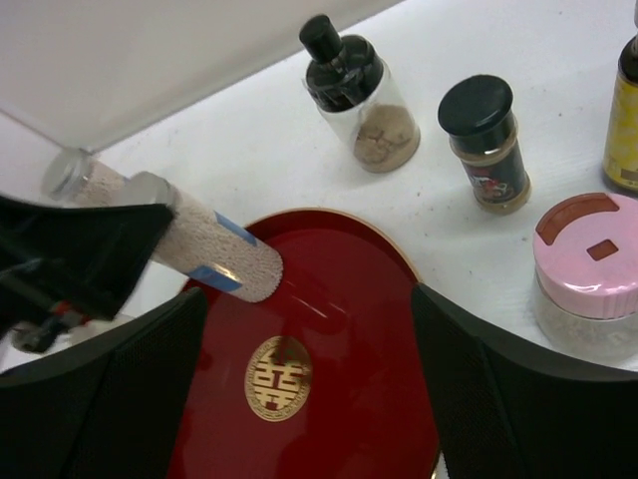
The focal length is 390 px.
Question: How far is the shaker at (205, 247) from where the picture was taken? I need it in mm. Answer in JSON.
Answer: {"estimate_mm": 304}

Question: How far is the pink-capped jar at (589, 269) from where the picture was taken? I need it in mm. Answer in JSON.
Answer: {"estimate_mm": 156}

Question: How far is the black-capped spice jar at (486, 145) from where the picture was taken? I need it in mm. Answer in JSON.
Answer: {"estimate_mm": 228}

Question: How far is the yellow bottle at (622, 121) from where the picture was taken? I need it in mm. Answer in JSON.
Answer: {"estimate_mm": 206}

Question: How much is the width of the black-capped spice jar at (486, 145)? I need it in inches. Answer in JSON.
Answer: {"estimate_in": 1.4}

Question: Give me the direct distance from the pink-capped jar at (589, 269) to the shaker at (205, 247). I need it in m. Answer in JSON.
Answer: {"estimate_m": 0.247}

